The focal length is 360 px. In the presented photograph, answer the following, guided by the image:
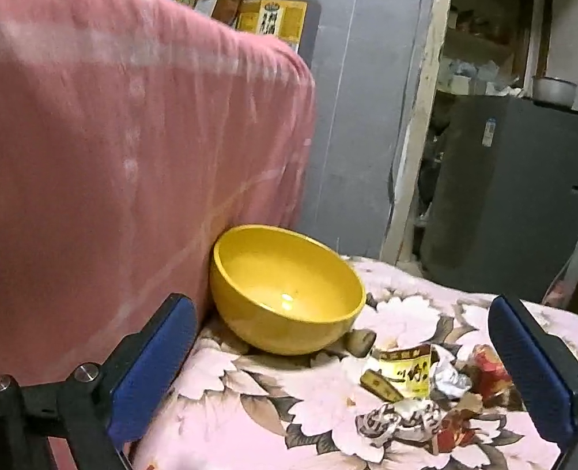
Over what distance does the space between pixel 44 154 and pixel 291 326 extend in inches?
8.11

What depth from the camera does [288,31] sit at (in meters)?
0.495

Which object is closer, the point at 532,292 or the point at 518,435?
the point at 518,435

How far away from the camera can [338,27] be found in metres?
0.615

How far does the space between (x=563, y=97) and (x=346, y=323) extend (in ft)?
4.433

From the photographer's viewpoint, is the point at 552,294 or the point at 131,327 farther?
the point at 552,294

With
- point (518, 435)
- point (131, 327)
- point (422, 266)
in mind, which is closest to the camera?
point (131, 327)

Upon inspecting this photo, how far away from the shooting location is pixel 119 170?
0.369ft

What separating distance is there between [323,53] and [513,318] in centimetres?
67.6

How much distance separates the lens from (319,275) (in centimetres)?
36.2

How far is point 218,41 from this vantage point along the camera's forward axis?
0.161m

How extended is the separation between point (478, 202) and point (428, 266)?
1.604 feet

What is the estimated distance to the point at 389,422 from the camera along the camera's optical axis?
21.1 cm

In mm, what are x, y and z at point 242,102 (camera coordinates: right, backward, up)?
(-33, -230, 90)

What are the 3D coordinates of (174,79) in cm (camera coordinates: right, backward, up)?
(-4.9, -13.0, 6.2)

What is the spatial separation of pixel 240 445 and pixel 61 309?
151 millimetres

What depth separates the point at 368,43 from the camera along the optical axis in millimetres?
619

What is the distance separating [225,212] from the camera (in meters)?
0.289

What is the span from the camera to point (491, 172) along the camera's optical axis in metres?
1.010

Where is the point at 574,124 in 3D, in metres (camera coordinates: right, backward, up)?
(0.993, -0.893, 0.365)

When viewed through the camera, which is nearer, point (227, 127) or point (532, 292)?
point (227, 127)

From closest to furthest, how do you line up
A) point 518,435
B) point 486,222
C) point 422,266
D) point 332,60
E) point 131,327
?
1. point 131,327
2. point 518,435
3. point 332,60
4. point 486,222
5. point 422,266

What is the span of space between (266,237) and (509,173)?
989mm
